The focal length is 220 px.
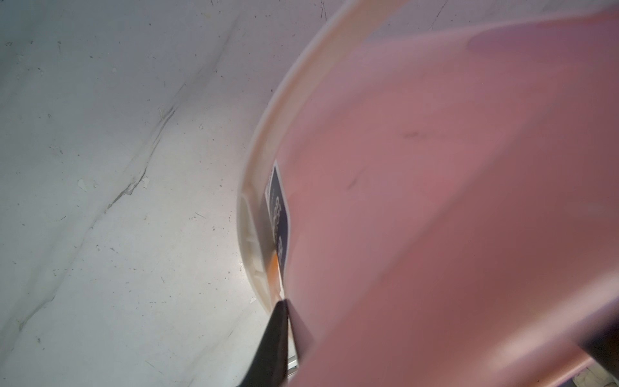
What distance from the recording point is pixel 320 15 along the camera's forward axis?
0.740 feet

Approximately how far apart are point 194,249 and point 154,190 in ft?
0.236

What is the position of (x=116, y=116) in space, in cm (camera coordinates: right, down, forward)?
(-18.1, -6.6, 20.7)

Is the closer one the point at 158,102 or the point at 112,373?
the point at 158,102

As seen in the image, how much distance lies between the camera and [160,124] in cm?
21.6

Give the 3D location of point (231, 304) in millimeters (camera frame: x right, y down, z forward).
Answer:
(-91, 131, 267)

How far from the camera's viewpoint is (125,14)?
194 mm

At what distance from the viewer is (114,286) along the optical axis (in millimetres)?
236

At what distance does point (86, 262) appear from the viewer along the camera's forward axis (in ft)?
0.741

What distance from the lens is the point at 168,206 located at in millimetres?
231

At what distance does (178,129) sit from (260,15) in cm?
13.4

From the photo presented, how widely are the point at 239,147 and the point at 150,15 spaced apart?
133 millimetres

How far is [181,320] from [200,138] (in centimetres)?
20.2

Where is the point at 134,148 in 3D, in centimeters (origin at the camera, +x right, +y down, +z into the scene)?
(-17.0, -3.9, 21.5)

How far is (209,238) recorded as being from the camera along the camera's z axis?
0.808 feet

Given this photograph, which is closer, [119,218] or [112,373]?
[119,218]

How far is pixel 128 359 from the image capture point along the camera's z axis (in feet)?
0.835

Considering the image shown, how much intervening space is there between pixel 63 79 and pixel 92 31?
0.048 metres

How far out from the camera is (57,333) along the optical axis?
0.767 feet

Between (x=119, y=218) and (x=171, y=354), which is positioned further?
(x=171, y=354)

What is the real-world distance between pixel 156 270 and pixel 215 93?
7.57 inches
